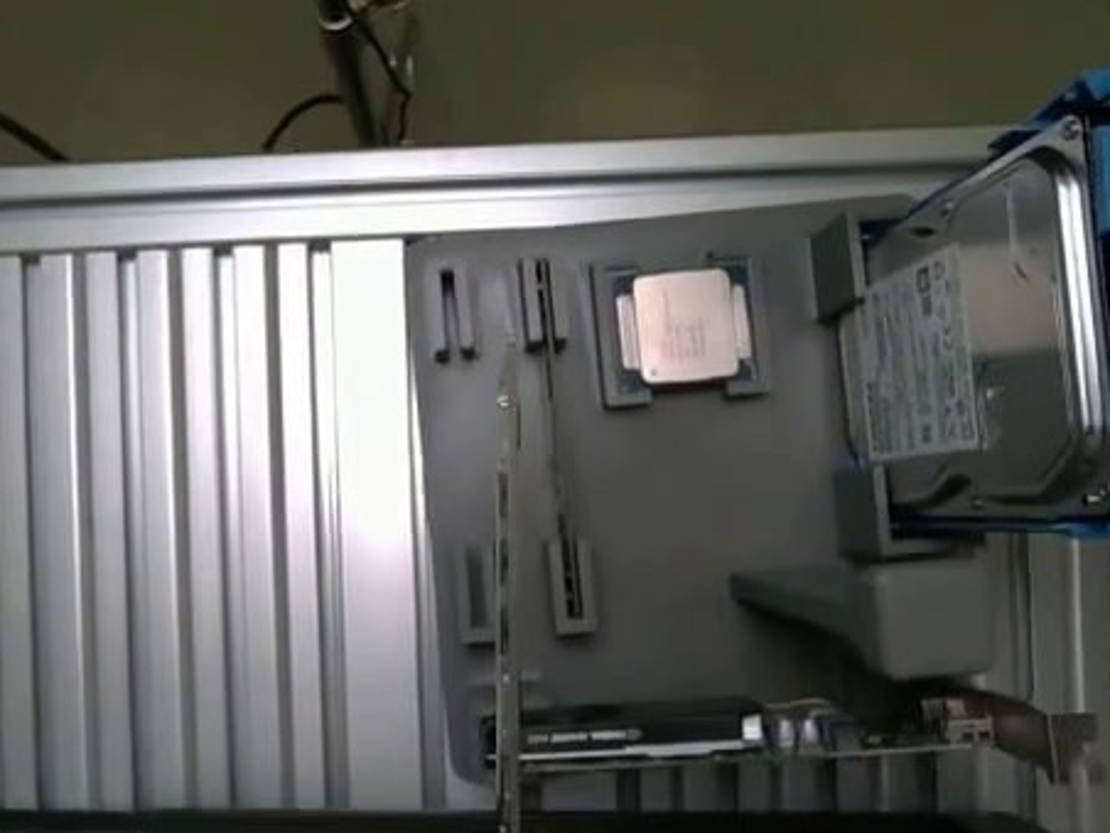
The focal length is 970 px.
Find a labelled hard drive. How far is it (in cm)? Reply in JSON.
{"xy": [973, 345], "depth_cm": 28.6}
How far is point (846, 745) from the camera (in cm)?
29.7
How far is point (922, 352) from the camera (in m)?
0.32
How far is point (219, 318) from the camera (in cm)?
39.6
